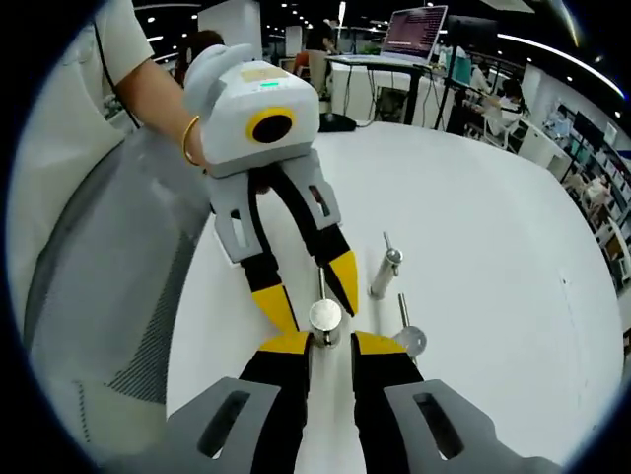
**For this photo, is the point at (288, 145) or the point at (483, 129) closer to the camera?**
The point at (288, 145).

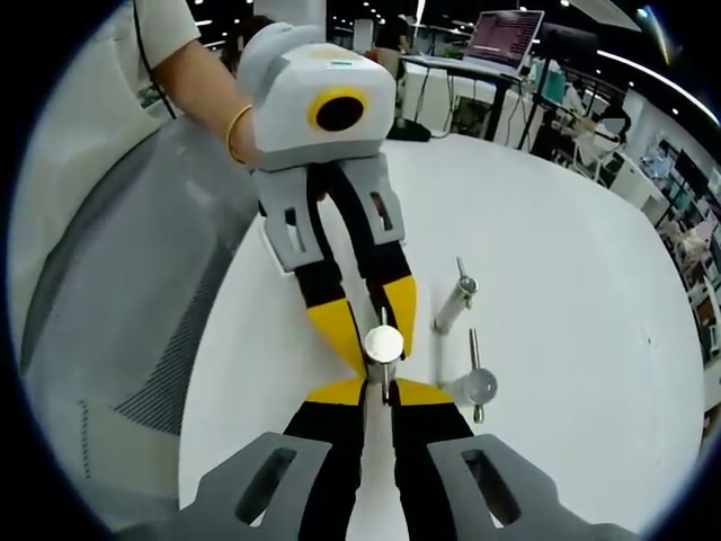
**For this photo, is the point at (515, 428) or the point at (515, 135) closer to the camera?**
The point at (515, 428).

